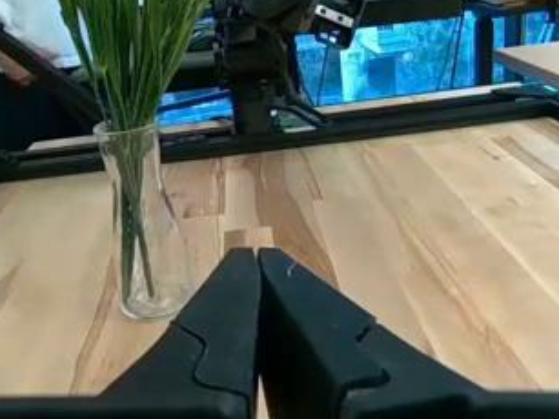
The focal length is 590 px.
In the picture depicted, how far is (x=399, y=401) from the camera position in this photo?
5.9cm

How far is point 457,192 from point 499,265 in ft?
0.468

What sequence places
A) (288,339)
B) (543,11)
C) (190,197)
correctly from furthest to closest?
(543,11), (190,197), (288,339)

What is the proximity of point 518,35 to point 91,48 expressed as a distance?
8.427 feet

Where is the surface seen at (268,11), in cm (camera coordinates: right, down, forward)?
(-1.1, -18.8, 55.4)

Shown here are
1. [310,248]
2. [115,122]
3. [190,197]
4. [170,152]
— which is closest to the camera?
[115,122]

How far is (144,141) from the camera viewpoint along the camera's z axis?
0.385 m

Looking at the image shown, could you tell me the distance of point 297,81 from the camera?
0.817 meters

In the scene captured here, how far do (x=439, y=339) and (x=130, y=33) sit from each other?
0.892 ft

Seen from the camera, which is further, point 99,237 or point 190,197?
point 190,197

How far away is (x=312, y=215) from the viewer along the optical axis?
22.53 inches

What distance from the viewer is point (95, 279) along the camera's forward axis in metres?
0.493

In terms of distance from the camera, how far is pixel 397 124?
2.539 ft

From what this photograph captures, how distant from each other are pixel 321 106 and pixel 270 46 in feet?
0.682

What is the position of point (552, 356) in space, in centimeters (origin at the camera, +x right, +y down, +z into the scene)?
(15.6, 8.4, 36.8)

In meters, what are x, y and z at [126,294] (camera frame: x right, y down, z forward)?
(-0.116, 0.064, 0.438)

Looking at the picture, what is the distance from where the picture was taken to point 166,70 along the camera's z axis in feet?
1.229

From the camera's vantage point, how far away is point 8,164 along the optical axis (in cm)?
74.9

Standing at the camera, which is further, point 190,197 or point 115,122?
point 190,197

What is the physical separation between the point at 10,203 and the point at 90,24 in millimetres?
406

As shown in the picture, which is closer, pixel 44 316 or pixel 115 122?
pixel 115 122

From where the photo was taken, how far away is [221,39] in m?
0.695

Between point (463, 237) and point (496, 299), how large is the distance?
9.4 centimetres
